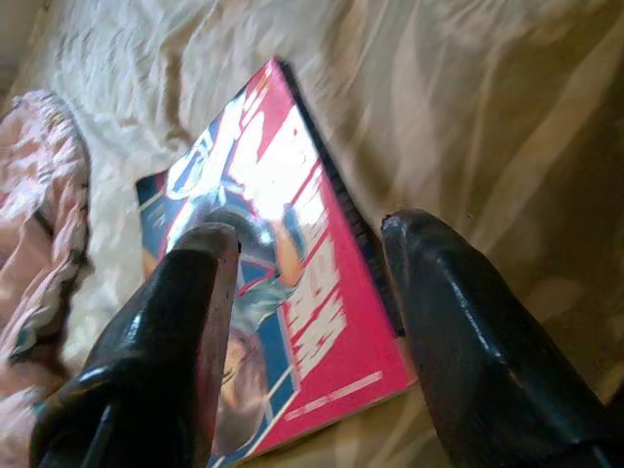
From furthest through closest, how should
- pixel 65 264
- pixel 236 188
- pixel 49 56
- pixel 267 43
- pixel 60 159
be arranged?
pixel 49 56 > pixel 60 159 > pixel 65 264 > pixel 267 43 > pixel 236 188

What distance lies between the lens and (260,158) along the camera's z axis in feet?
0.749

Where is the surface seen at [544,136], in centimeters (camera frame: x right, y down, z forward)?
(9.1, -3.5, 14.9)

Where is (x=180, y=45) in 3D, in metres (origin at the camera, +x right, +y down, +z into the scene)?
(-0.135, -0.196, 0.418)

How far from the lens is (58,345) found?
0.370m

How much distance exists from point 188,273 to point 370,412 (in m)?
0.126

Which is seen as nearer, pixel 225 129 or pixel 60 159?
pixel 225 129

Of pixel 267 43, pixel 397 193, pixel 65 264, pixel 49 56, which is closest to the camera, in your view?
pixel 397 193

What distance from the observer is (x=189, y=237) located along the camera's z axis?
0.277ft

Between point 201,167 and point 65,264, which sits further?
point 65,264

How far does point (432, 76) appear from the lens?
0.180 meters

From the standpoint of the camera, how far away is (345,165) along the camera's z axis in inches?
7.94

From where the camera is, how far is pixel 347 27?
23.4 centimetres

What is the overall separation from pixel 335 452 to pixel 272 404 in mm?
37

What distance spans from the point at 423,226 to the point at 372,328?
0.269 feet

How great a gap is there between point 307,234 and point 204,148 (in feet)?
0.408

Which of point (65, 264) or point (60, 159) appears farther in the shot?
point (60, 159)

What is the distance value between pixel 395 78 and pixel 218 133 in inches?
5.00

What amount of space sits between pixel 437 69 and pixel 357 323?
0.120 m

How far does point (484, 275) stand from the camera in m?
0.067

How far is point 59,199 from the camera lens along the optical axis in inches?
20.33

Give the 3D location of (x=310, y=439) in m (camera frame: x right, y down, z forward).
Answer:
(0.001, 0.098, 0.181)

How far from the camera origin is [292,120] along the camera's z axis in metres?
0.218
